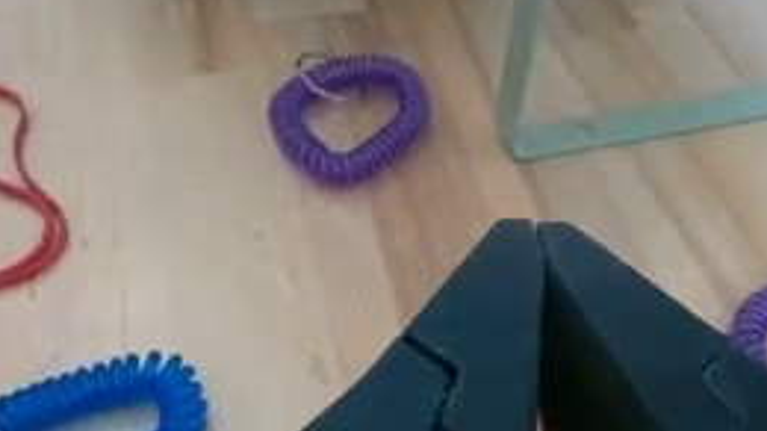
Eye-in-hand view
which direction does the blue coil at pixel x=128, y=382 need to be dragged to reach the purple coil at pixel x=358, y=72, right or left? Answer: Right
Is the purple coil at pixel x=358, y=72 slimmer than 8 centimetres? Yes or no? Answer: Yes
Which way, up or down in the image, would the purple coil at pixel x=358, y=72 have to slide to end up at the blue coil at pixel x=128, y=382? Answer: Down
